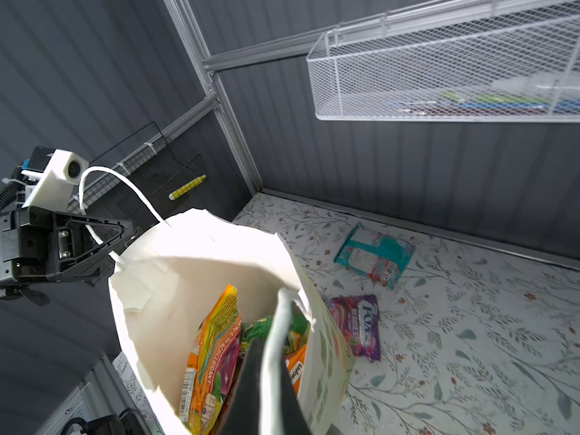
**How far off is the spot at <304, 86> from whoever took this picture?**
61.1 centimetres

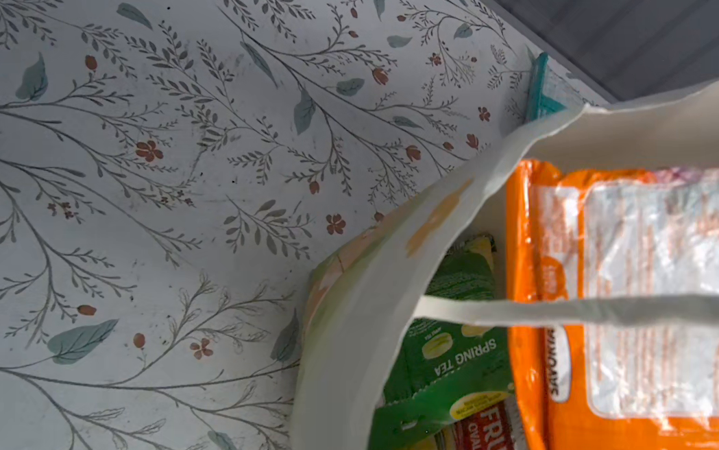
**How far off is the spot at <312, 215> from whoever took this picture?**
37.2 centimetres

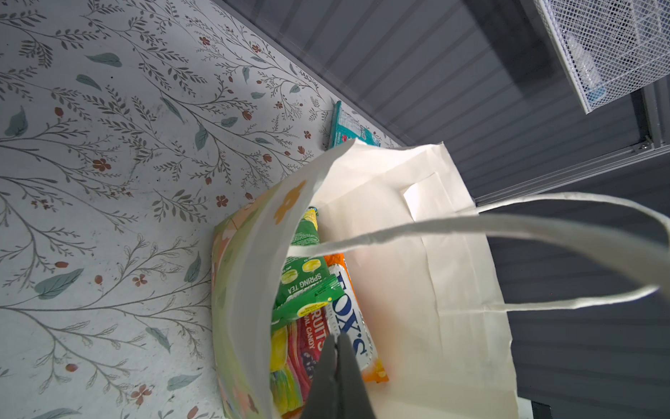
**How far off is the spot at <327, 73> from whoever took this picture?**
57.7 centimetres

